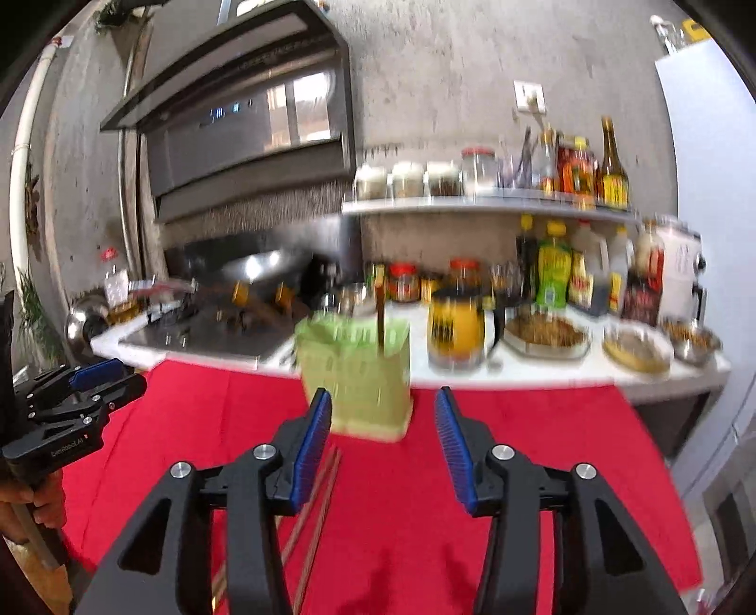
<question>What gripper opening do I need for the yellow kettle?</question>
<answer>Roughly 9.6 cm</answer>
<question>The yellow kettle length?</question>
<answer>Roughly 14.0 cm</answer>
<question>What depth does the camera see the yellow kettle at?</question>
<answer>Roughly 45.1 cm</answer>
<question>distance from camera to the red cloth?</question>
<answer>Roughly 21.8 cm</answer>
